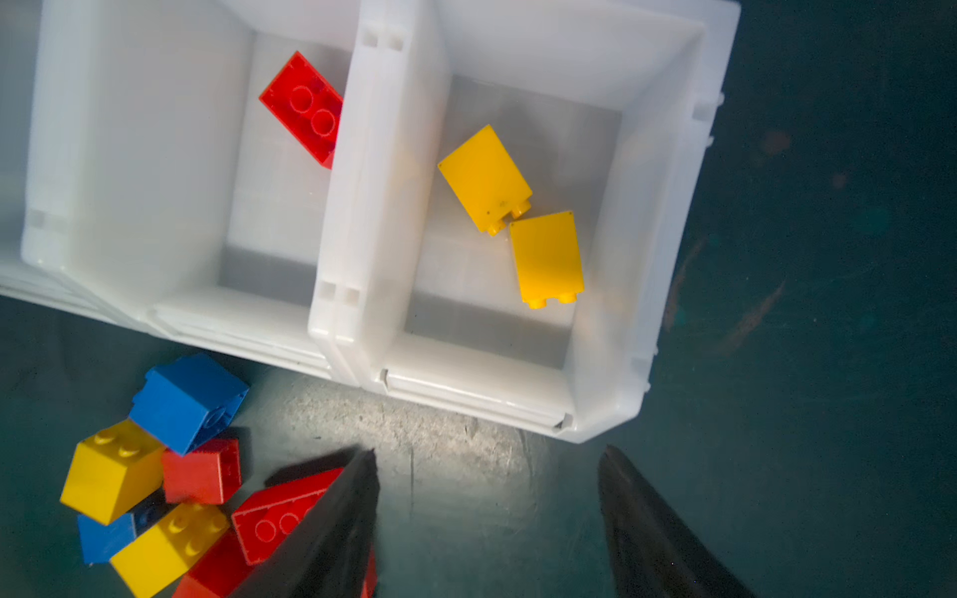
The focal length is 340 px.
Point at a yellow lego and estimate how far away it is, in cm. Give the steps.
Location: (480, 171)
Endpoints: (462, 144), (508, 213)
Span in pixels = √((508 - 462)² + (213 - 144)²) = 83 px
True span ≈ 3.9 cm
Depth = focal length · true span / span in pixels = 340 · 3.9 / 83 = 16.0 cm
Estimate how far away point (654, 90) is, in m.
0.149
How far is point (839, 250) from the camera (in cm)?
19.3
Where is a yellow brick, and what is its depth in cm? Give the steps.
Location: (161, 555)
Endpoints: (155, 525), (189, 568)
Span in pixels = √((189 - 155)² + (568 - 525)²) = 55 px
True span ≈ 3.1 cm
Depth = focal length · true span / span in pixels = 340 · 3.1 / 55 = 19.2 cm
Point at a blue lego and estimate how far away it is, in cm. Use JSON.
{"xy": [187, 401], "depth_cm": 18.9}
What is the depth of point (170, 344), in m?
0.219
